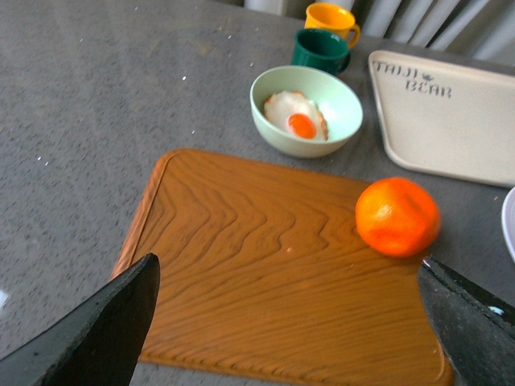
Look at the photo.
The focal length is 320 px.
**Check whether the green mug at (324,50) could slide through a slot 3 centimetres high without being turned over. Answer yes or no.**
No.

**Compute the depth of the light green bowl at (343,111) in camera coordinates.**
39.0 centimetres.

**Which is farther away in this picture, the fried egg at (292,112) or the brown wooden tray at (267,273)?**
The fried egg.

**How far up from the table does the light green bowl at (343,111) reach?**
5.2 centimetres.

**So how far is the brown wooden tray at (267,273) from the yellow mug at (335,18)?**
43.8 centimetres.

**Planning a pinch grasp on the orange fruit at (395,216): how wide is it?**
7.2 centimetres.

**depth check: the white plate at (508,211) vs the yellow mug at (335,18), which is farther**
The yellow mug.

